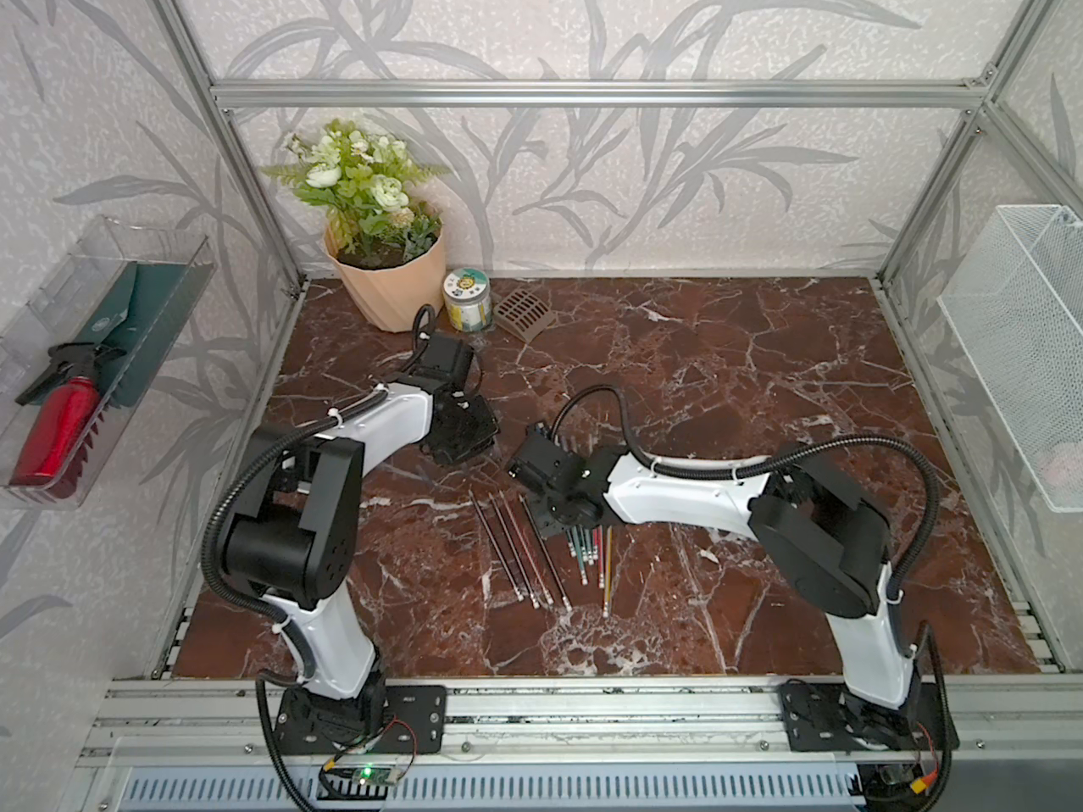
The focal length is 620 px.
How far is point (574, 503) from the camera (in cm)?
67.6
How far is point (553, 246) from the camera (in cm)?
122.7
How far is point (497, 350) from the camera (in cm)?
111.8
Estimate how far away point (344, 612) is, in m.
0.594
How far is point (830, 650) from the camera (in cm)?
80.7
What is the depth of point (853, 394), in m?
1.062
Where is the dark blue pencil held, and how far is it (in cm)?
(533, 601), 83.8 cm
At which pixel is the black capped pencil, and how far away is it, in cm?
(565, 605), 83.8 cm
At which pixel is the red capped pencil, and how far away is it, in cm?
(548, 601), 83.9 cm
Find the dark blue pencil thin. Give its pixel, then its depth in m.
(516, 592), 0.847 m
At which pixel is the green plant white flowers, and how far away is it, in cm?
(376, 219), 100.2 cm
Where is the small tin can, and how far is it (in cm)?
(467, 290), 109.8 cm
